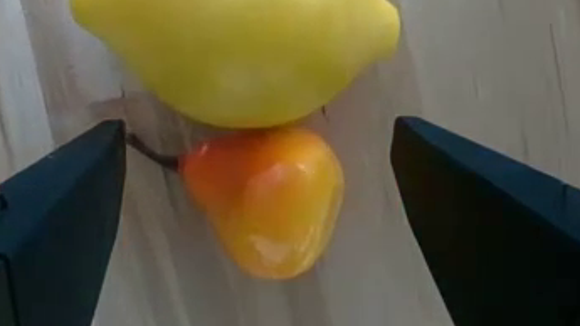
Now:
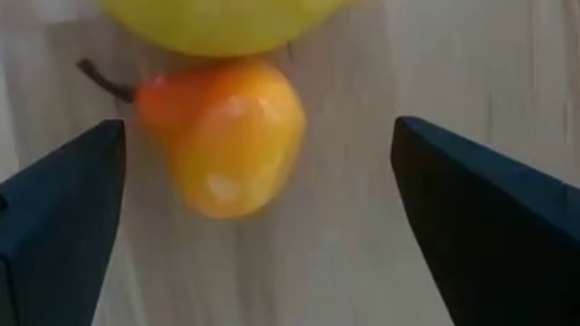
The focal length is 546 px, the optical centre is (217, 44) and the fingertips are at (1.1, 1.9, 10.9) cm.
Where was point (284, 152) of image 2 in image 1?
[328, 210]
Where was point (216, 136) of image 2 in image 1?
[261, 200]
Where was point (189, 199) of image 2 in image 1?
[240, 262]
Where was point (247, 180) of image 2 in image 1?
[295, 241]
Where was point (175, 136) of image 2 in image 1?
[223, 203]
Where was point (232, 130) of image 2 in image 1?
[277, 193]
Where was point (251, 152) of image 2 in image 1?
[296, 213]
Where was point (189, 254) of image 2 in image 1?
[246, 314]
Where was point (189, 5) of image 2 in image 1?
[225, 81]
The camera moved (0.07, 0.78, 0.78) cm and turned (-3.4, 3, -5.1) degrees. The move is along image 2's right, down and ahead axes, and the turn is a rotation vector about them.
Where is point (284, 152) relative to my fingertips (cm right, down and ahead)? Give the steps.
In image 1: (328, 210)
Lens distortion: small
With the camera's turn undone = (328, 210) rotated by (3.4, -3, 5.1) degrees = (284, 182)
Parallax in y = 182 - 152 = 30 px
Pixels from centre = 182 - 44 = 138 px
Depth = (focal length * move down - pixels from centre * move ahead) / parallax = (546 * 0.78 - 138 * 0.78) / 30 = (425.88 - 107.64) / 30 = 318.24 / 30 = 10.6 cm
Right of the camera = (x - centre x) * depth / focal length = (284 - 217) * 10.6 / 546 = 1.3 cm
Down from the camera = (y - centre y) * depth / focal length = (152 - 44) * 10.6 / 546 = 2.1 cm
Offset = (right, down, depth) - fingertips = (1.3, 2.1, 10.6) - (1.1, 1.9, 10.9) = (0.2, 0.2, -0.3) cm
Between the fingers? yes
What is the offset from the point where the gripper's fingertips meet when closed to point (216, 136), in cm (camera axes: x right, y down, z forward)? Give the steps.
In image 1: (261, 200)
Lens distortion: small
With the camera's turn undone = (261, 200) rotated by (3.4, -3, 5.1) degrees = (220, 167)
Parallax in y = 167 - 136 = 31 px
Pixels from centre = 167 - 44 = 123 px
Depth = (focal length * move down - pixels from centre * move ahead) / parallax = (546 * 0.78 - 123 * 0.78) / 31 = (425.88 - 95.94) / 31 = 329.94 / 31 = 10.6 cm
Right of the camera = (x - centre x) * depth / focal length = (216 - 217) * 10.6 / 546 = 0.0 cm
Down from the camera = (y - centre y) * depth / focal length = (136 - 44) * 10.6 / 546 = 1.8 cm
Offset = (right, down, depth) - fingertips = (0.0, 1.8, 10.6) - (1.1, 1.9, 10.9) = (-1.1, -0.1, -0.3) cm
Between the fingers? yes
